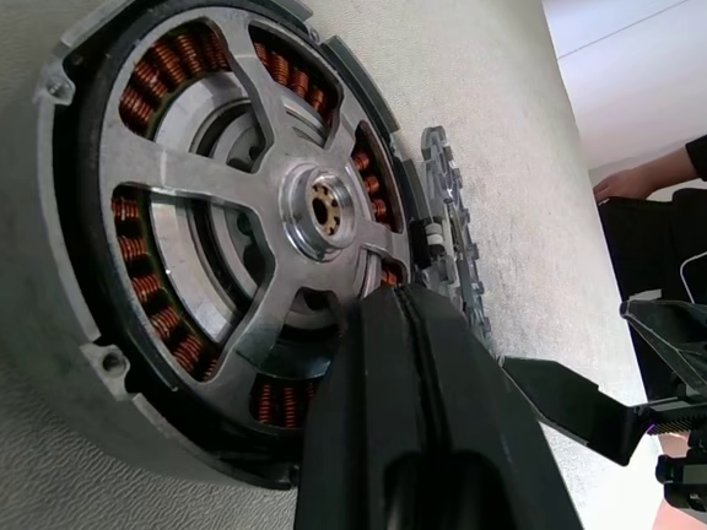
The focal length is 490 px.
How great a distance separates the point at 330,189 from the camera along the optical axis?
0.354ft

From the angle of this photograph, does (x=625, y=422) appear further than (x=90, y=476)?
Yes

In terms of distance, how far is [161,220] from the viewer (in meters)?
0.08

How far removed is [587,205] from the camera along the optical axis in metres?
0.50

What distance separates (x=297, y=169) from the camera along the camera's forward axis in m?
0.10

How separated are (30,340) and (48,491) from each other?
0.087ft

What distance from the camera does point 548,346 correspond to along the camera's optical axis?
282 mm

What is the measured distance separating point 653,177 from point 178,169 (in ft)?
3.35

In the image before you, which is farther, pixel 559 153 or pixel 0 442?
pixel 559 153

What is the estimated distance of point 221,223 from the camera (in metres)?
0.09

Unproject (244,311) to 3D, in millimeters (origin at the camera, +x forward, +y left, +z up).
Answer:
(90, 20, -9)

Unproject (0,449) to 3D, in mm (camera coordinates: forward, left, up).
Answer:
(73, 55, -29)

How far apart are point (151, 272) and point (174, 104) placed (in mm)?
32

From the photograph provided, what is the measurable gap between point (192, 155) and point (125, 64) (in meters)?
0.02

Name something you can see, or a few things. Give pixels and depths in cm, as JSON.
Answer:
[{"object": "spoked rotor", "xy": [263, 145], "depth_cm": 10.4}, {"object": "motor housing", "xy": [66, 205], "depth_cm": 6.5}]

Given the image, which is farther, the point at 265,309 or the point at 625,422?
the point at 625,422

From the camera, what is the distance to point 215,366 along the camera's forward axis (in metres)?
0.08

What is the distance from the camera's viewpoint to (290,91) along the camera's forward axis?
0.11 m
